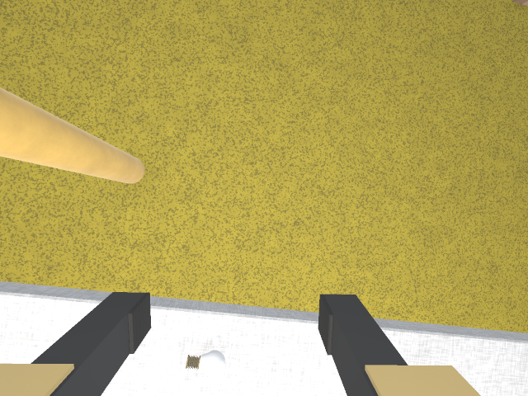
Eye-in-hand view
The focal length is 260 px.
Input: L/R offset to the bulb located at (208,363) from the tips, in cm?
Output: Should be 4 cm to the left.
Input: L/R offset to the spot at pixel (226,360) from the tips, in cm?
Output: Should be 2 cm to the left.
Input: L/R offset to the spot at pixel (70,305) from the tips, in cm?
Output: Should be 17 cm to the left.
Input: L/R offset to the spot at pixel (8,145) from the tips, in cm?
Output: Should be 32 cm to the left.
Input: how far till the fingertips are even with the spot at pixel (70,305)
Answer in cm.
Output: 13 cm more.
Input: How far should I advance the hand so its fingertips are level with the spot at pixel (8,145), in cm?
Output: About 25 cm.
